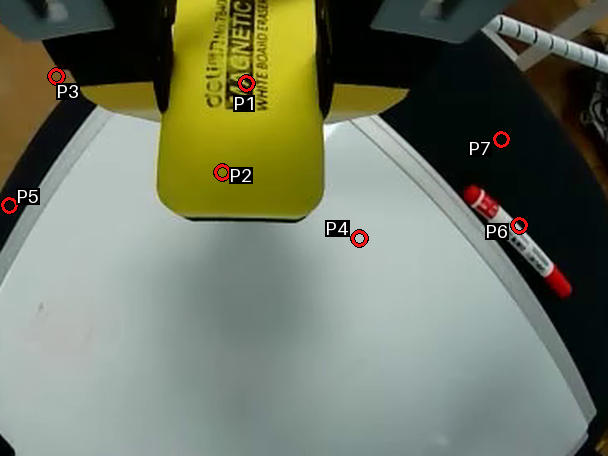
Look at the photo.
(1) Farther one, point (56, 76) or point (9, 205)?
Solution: point (56, 76)
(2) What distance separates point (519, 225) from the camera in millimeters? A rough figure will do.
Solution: about 249 mm
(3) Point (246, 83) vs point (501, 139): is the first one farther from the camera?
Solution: no
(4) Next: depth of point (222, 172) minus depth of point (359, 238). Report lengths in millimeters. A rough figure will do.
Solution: about -141 mm
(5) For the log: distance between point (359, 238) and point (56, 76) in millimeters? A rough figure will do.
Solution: about 1341 mm
